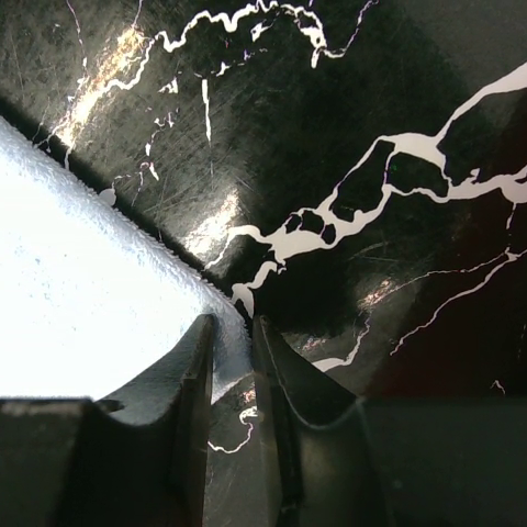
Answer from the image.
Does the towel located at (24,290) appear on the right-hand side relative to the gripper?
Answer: no
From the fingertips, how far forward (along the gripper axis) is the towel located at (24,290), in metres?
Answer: 0.011
